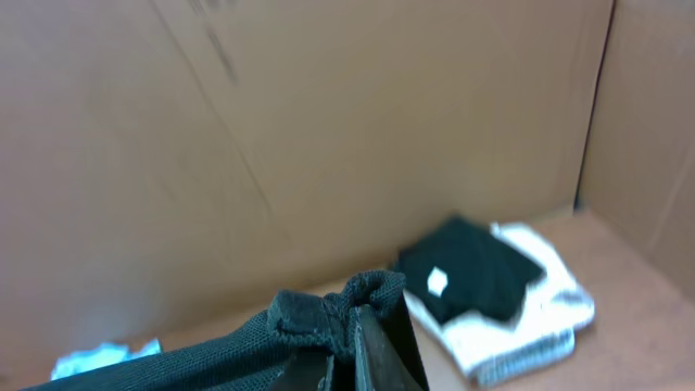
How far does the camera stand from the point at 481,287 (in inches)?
22.69

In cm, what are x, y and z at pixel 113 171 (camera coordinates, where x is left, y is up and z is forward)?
(36.8, 3.6, 55.7)

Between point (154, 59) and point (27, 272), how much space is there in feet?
1.67

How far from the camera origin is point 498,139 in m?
0.69

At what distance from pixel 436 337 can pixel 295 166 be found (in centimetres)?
42.6

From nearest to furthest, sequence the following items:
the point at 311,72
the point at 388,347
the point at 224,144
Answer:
the point at 388,347, the point at 311,72, the point at 224,144

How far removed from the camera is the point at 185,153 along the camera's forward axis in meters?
0.57

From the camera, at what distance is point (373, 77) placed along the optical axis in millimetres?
561

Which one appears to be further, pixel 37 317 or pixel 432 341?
pixel 37 317

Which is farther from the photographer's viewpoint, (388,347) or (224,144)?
(224,144)

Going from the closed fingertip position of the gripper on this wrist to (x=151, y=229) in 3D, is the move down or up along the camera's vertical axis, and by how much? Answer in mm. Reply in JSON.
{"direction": "down", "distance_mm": 32}

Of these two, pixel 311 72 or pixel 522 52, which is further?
pixel 522 52

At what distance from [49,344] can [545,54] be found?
1217 mm

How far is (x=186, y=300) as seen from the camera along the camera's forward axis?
0.80m

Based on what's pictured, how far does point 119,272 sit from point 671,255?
1.05 metres

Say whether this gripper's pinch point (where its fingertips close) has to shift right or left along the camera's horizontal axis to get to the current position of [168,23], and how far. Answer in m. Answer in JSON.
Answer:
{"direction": "left", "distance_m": 0.230}

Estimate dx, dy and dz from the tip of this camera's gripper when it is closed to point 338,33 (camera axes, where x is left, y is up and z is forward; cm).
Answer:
(0.9, 26.8, 41.5)

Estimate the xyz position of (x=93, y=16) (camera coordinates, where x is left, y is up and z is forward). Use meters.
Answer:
(0.312, 0.220, 0.434)

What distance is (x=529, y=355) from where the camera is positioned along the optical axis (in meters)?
0.58

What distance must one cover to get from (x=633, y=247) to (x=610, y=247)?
0.128ft

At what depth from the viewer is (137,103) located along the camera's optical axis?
1.652 ft

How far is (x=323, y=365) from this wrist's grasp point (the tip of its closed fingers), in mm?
34

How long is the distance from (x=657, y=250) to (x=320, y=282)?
2.252 feet

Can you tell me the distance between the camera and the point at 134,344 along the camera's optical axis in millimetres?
871

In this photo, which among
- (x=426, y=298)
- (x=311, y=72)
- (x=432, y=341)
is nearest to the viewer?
(x=311, y=72)

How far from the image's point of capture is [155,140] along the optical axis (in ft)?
1.78

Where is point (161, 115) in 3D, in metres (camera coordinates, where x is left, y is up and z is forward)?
(0.273, 0.117, 0.523)
